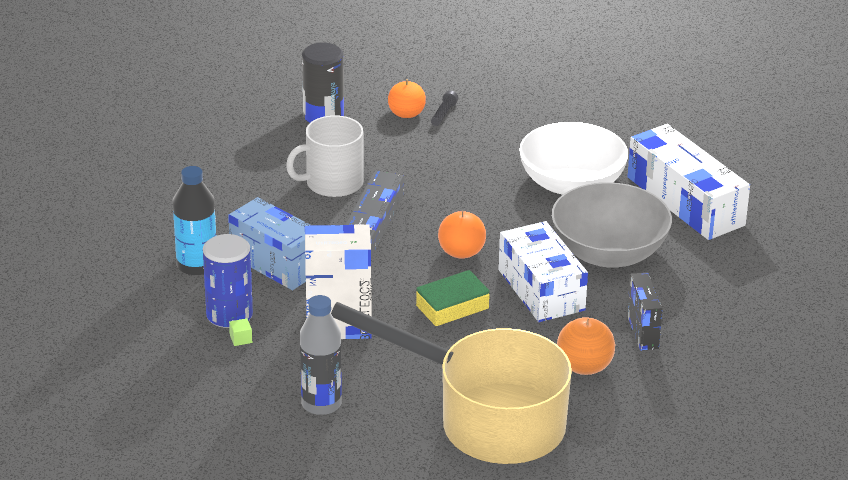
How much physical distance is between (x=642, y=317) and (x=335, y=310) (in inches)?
17.06

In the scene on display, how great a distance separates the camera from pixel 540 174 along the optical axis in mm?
3420

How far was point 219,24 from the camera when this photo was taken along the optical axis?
12.733 feet

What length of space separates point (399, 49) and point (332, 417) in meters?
0.970

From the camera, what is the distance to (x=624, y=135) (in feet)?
11.844

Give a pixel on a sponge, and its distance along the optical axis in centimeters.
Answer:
[452, 298], 319.6 centimeters

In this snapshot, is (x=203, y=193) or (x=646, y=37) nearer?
(x=203, y=193)

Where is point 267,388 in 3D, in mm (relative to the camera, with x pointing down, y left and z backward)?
(203, 214, -3081)

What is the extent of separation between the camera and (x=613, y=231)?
3.383 m

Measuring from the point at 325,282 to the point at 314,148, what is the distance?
369 mm

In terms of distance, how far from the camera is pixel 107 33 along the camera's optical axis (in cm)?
385.2

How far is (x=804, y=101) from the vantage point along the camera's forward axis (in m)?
3.700

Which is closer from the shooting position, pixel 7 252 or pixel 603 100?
pixel 7 252

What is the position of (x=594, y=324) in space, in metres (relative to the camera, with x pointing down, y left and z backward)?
(0.116, -0.233, -3.087)

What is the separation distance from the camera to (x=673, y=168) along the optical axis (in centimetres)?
339.7

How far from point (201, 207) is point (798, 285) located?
873mm

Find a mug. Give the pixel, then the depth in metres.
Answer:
[331,156], 3.416 metres

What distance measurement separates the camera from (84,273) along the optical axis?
3.290 m

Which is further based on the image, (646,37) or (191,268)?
(646,37)
